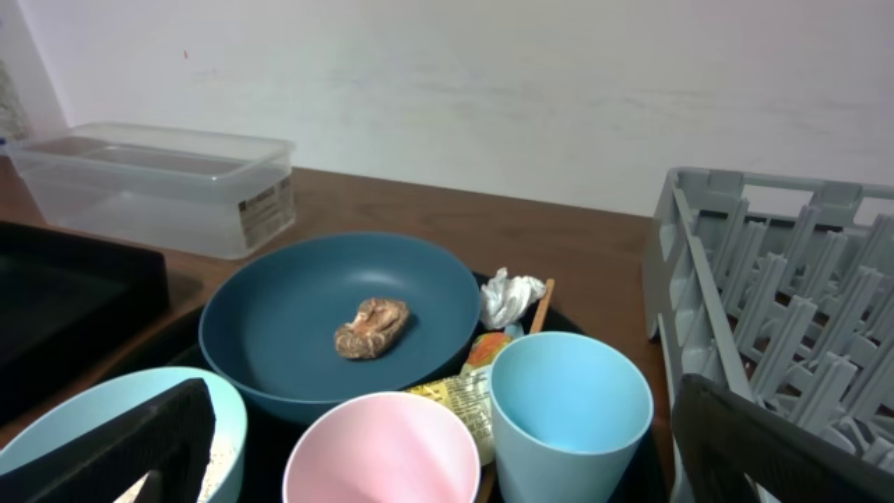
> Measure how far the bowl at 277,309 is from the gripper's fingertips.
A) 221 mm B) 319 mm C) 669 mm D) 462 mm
B
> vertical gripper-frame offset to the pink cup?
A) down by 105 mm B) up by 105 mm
A
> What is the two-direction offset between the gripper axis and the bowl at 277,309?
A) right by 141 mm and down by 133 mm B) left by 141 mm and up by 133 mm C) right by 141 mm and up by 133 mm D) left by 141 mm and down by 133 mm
D
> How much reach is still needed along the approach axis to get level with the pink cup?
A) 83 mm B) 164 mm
A
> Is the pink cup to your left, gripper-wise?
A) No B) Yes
B
